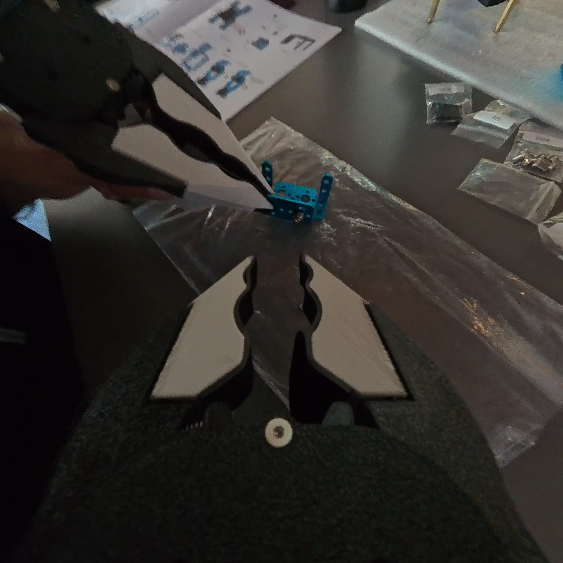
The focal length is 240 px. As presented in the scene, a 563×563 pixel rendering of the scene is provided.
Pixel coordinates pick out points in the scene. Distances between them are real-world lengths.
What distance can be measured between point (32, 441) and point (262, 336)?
0.450 ft

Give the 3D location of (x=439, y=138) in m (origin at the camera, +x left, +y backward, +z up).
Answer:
(-0.144, -0.215, 0.130)

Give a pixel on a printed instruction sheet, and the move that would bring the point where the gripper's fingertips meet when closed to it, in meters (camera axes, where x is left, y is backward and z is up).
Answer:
(231, 52), offset (0.064, -0.158, 0.286)

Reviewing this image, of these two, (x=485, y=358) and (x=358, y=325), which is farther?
(x=485, y=358)

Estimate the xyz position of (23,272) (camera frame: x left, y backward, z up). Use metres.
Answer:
(0.205, -0.188, 0.007)

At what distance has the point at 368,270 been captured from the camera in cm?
17.7

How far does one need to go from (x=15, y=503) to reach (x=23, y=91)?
192 mm

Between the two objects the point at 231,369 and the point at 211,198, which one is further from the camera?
the point at 211,198

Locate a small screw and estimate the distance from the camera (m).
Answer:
(299, 216), 0.179 m

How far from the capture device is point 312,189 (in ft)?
0.64

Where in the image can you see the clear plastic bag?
[396, 259]

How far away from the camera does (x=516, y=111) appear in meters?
0.21

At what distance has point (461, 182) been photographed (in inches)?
7.67

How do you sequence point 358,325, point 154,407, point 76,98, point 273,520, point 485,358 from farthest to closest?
point 485,358, point 76,98, point 358,325, point 154,407, point 273,520

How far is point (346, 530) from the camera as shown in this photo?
1.53 inches

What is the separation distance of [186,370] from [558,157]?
0.30 m

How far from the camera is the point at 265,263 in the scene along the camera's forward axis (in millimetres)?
191

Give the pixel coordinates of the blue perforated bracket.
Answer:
(300,196)

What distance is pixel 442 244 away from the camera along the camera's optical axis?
0.581 feet

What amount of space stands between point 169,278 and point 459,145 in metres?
0.28

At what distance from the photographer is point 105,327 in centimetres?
18.7
